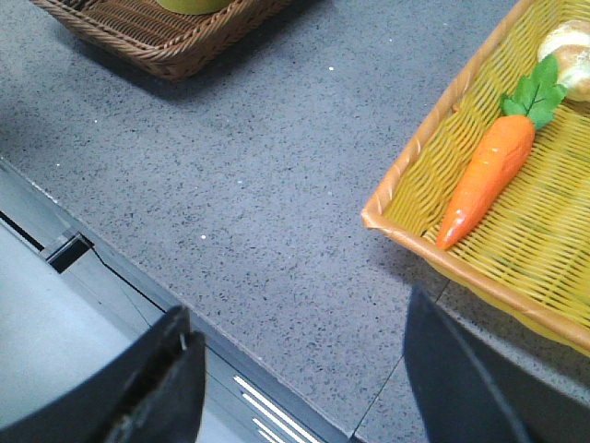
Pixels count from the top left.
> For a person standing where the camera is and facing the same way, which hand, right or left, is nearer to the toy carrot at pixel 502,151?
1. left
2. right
2. right
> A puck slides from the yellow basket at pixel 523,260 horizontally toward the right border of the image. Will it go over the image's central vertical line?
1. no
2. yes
1. no
